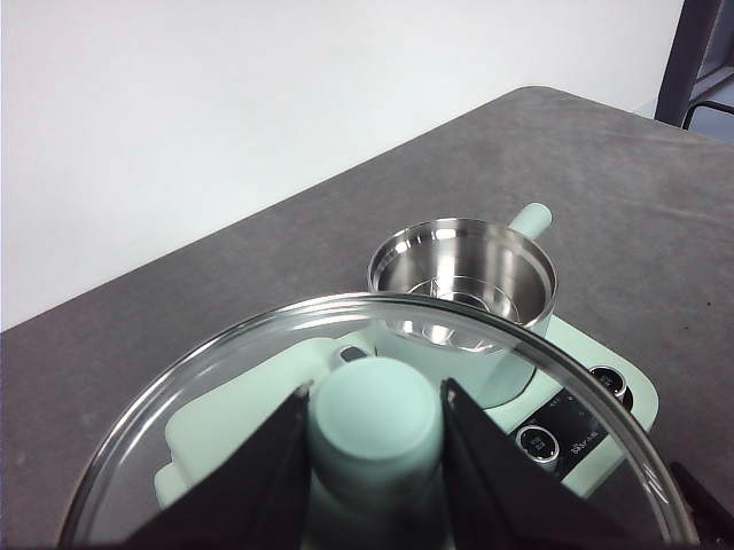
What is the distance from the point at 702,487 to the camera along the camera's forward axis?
1.422 ft

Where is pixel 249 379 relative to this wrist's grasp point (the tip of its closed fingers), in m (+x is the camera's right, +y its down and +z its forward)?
(-0.044, 0.006, 0.054)

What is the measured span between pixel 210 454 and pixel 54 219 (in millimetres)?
560

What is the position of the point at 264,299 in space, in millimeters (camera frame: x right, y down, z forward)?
(-136, 30, 635)

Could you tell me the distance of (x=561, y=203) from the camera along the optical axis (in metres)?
0.749

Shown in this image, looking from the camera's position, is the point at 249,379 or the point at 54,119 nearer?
the point at 249,379

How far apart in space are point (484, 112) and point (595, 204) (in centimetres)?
33.5

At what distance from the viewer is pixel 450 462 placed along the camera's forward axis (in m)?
0.104

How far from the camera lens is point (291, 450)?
3.77 inches

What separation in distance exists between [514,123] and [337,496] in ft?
3.048

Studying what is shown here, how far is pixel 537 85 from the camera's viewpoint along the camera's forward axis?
1.060 m

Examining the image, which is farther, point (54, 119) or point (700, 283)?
point (700, 283)

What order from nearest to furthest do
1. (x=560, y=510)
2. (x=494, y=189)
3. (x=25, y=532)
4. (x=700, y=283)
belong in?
(x=560, y=510)
(x=25, y=532)
(x=700, y=283)
(x=494, y=189)

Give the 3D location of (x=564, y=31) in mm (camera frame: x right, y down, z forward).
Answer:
(384, -496, 1063)

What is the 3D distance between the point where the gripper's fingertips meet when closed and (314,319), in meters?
0.073

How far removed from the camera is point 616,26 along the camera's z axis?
118.4 centimetres

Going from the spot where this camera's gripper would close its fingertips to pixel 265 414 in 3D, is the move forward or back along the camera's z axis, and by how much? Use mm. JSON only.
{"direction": "forward", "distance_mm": 49}

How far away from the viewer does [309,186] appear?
824 millimetres

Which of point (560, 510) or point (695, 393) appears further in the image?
point (695, 393)

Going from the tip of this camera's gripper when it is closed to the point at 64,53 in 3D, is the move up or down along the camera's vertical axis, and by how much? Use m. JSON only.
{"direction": "up", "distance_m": 0.257}

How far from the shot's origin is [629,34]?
1235 mm

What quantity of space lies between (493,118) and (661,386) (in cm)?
60.6

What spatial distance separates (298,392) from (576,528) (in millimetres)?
63

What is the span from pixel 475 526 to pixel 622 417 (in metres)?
0.083

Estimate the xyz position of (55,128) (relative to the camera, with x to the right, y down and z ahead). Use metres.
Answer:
(-0.342, -0.157, 0.560)

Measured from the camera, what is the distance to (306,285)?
0.651m

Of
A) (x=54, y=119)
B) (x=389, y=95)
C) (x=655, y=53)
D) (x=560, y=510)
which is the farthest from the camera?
(x=655, y=53)
